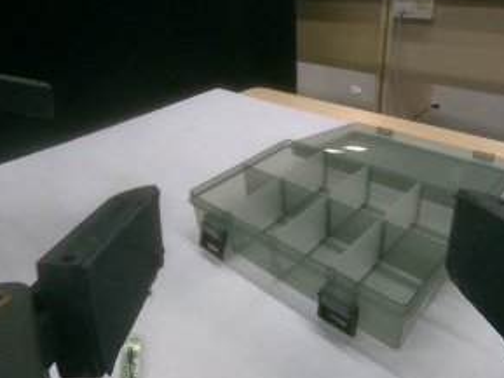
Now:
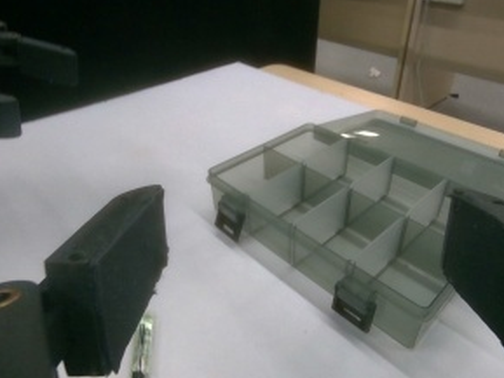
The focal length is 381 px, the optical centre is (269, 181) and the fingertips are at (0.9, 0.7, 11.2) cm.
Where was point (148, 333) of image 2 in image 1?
[135, 356]
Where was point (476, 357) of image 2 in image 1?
[462, 352]
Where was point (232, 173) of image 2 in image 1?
[214, 192]
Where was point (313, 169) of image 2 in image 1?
[293, 183]
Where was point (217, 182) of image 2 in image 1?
[199, 202]
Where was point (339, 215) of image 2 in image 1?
[320, 225]
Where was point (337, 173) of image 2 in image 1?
[318, 185]
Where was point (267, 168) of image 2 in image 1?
[248, 185]
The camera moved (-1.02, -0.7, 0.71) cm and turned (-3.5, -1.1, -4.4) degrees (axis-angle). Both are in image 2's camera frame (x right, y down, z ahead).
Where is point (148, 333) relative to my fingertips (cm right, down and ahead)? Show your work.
In image 1: (135, 356)
Lens distortion: small
Without the rotation = (135, 356) rotated by (3.5, 1.1, 4.4) degrees = (135, 317)
Shift in y = 317 − 333 = -16 px
Pixels from centre = 317 − 181 = 136 px
Depth = (focal length × move down − pixels from centre × move ahead) / shift = (381 × (-0.7) − 136 × 0.71) / (-16) = (-266.7 − 96.56) / (-16) = -363.26 / (-16) = 22.7 cm
Right of the camera = (x − centre x) × depth / focal length = (148 − 269) × 22.7 / 381 = -7.2 cm
Down from the camera = (y − centre y) × depth / focal length = (333 − 181) × 22.7 / 381 = 9.1 cm
From the fingertips = (right, down, depth) − fingertips = (-7.2, 9.1, 22.7) − (0.9, 0.7, 11.2) = (-8.1, 8.4, 11.5) cm
Would the fingertips close on that exact spot? no
